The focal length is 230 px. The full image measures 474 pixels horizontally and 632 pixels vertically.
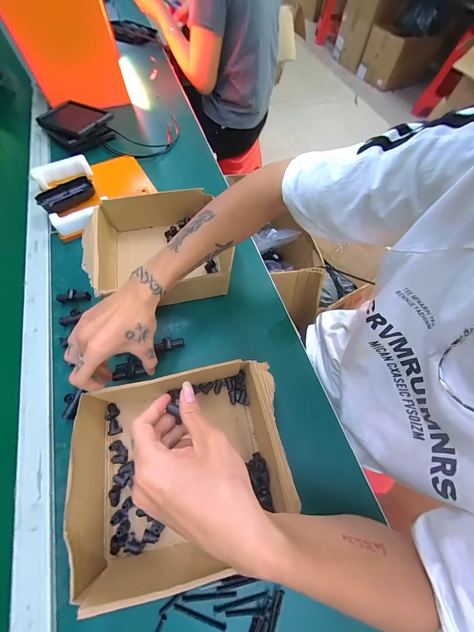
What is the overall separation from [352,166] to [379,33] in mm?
2276

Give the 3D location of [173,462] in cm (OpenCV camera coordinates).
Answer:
(-4.6, 10.6, 16.7)

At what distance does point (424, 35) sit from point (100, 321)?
273.8cm

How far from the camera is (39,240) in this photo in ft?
1.54

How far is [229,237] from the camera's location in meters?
0.31

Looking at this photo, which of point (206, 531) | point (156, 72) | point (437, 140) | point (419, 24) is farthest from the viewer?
point (419, 24)

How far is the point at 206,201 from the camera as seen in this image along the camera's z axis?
0.46 metres

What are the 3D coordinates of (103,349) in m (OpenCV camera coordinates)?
(-0.148, 0.038, 0.257)

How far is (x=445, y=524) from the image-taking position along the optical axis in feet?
0.73

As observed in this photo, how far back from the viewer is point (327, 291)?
961 mm

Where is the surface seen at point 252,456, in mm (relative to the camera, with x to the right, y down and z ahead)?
(22, 196, 323)

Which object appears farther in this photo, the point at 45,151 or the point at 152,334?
the point at 45,151

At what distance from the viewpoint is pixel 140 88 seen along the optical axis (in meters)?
0.78

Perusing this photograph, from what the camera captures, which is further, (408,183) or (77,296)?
(77,296)

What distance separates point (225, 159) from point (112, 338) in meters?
1.01

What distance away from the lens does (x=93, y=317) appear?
0.27 meters

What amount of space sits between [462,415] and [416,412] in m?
0.08

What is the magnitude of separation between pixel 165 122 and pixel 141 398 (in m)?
0.73

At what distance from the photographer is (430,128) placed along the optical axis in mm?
198

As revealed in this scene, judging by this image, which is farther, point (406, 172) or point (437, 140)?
point (406, 172)

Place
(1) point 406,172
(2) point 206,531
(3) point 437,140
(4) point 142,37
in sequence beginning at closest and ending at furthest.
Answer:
1. (2) point 206,531
2. (3) point 437,140
3. (1) point 406,172
4. (4) point 142,37

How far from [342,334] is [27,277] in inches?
24.72

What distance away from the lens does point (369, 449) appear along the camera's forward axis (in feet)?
1.13
